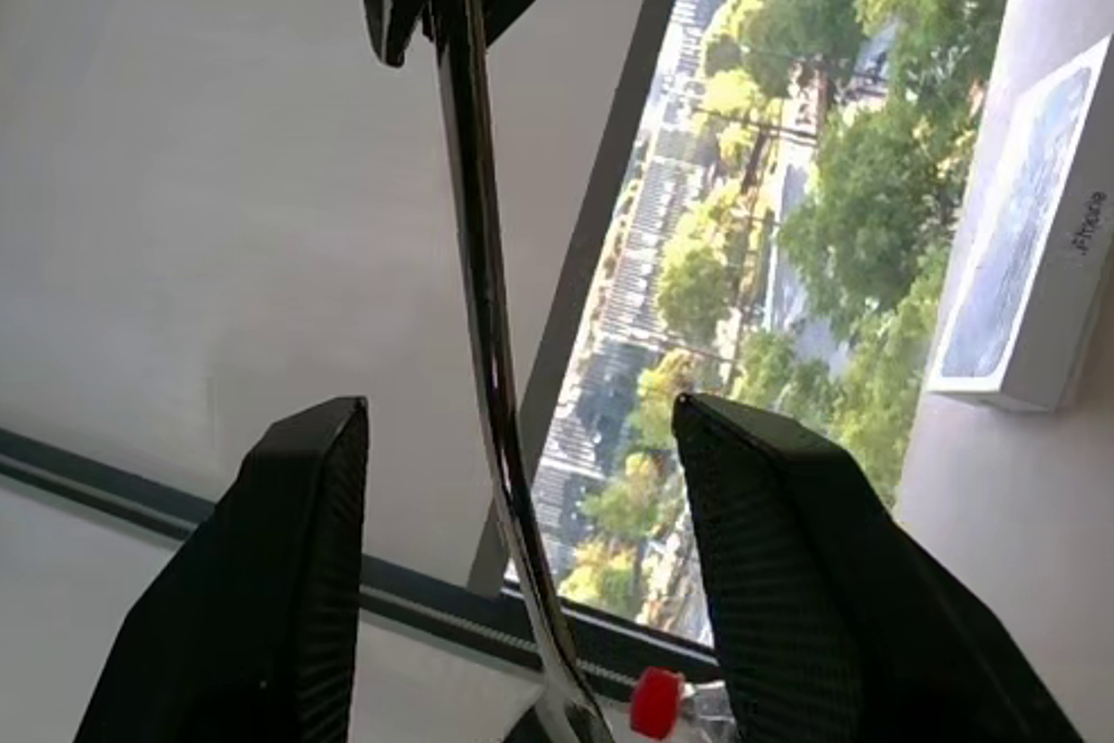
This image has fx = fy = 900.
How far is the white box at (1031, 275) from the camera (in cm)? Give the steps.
Real span ≈ 16.8 cm
Endpoints: (994, 402), (1100, 42)
Apparent span = √((1100 − 994)² + (402 − 42)²) = 375 px
Depth = focal length × real span ÷ apparent span = 900 × 16.8 ÷ 375 = 40.3 cm
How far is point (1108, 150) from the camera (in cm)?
37.0
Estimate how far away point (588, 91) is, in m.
0.644
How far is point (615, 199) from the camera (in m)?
0.628
